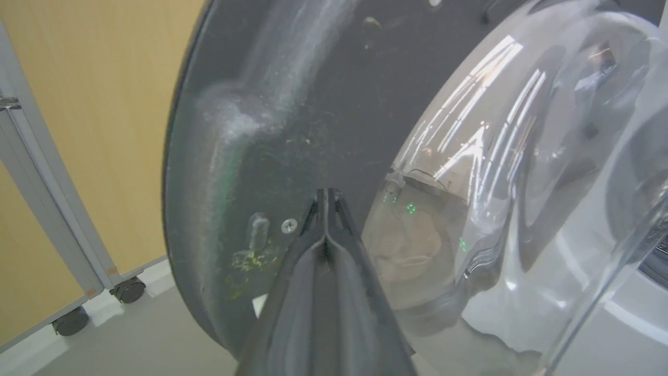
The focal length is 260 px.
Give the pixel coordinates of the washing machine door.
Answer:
(417, 156)

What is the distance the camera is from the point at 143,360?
525mm

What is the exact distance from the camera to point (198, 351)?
0.55 m

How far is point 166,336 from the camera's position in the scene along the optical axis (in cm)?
57.5
